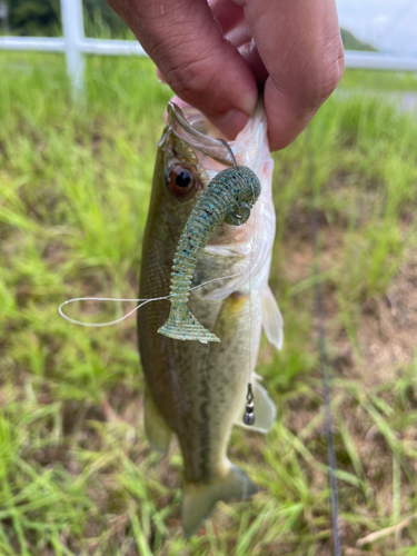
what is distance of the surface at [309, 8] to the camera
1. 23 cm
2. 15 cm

2

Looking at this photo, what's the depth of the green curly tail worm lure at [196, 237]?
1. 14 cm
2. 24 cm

1

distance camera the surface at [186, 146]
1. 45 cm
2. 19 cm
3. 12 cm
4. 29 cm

2

